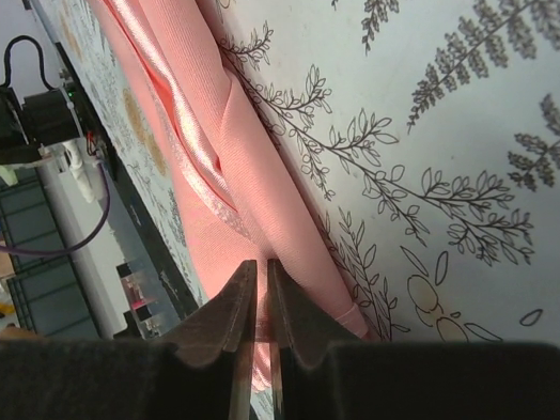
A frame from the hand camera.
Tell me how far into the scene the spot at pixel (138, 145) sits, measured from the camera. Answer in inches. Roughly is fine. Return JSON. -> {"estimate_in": 12}
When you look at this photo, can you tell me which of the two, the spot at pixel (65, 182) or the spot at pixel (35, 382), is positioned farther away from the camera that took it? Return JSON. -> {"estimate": "spot at pixel (65, 182)"}
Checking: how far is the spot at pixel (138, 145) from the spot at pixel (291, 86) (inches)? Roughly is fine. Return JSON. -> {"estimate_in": 9}
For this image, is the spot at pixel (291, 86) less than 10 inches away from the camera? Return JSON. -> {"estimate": true}
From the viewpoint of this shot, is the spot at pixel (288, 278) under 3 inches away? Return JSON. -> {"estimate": false}
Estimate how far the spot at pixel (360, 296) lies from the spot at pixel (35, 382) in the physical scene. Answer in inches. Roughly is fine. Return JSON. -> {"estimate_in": 4}
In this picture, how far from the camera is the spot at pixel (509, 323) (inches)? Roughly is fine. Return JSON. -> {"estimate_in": 3}
